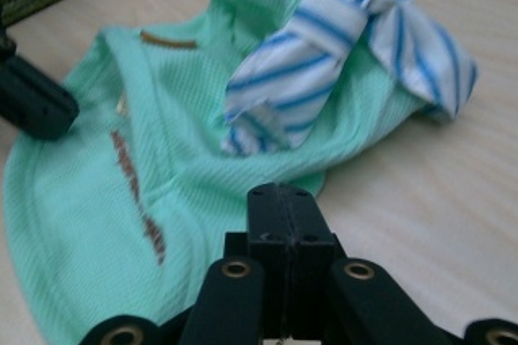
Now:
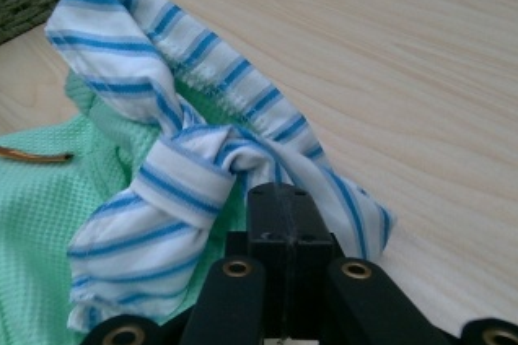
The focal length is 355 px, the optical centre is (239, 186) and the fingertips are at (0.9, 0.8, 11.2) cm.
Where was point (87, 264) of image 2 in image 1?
[242, 95]
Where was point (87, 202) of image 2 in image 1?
[214, 76]
